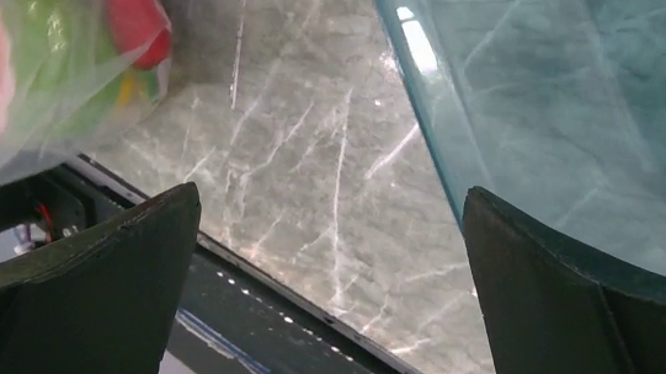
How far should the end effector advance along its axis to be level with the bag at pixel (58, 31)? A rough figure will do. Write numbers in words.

seven centimetres

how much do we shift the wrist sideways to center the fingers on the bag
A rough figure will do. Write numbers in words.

left: eleven centimetres

